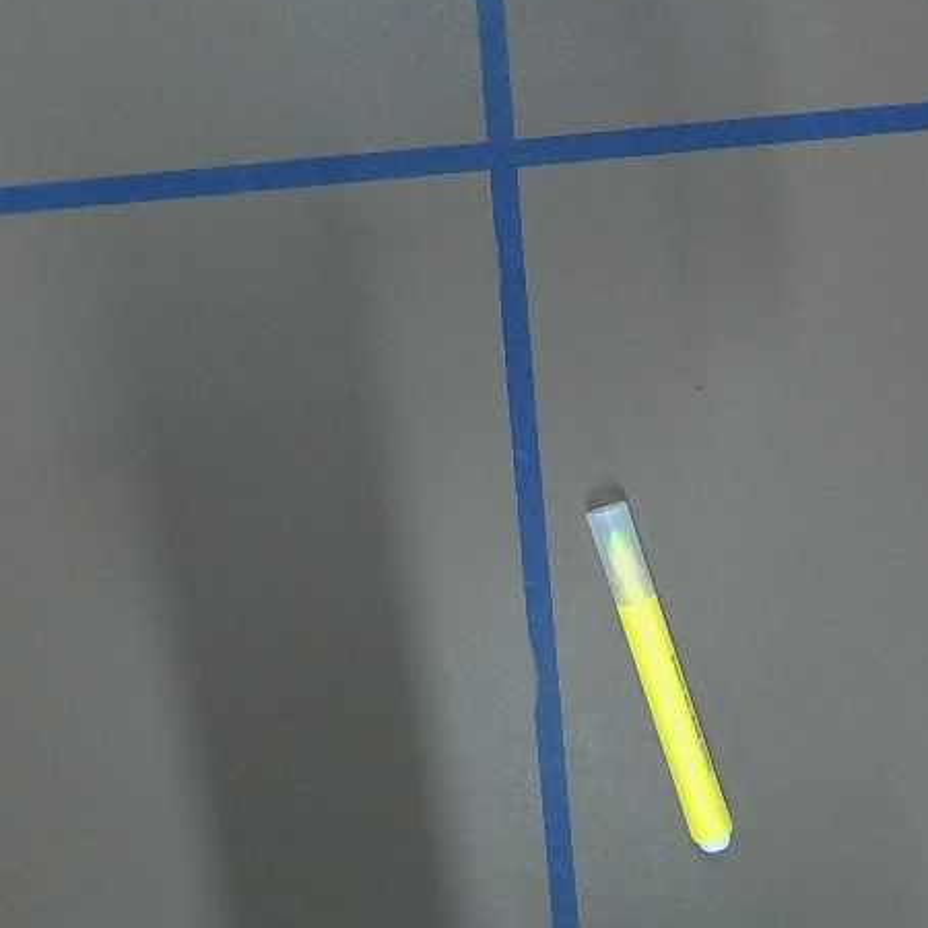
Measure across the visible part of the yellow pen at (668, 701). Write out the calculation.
Actual span ≈ 14.0 cm
Endpoints: (604, 505), (718, 850)
Span in the image = sqrt((718 - 604)^2 + (850 - 505)^2) = 363 px
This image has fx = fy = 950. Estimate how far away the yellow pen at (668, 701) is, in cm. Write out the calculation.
Depth = focal length * actual span / span in the image = 950 * 14.0 / 363 = 36.6 cm
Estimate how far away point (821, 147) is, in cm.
34.7
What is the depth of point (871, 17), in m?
0.34
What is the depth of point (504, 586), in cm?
35.9
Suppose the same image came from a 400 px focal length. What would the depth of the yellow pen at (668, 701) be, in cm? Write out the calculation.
Depth = focal length * actual span / span in the image = 400 * 14.0 / 363 = 15.4 cm
